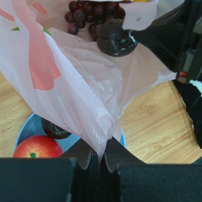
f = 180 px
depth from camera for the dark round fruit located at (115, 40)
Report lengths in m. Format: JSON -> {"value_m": 0.252}
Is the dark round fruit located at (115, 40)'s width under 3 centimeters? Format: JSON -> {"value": false}
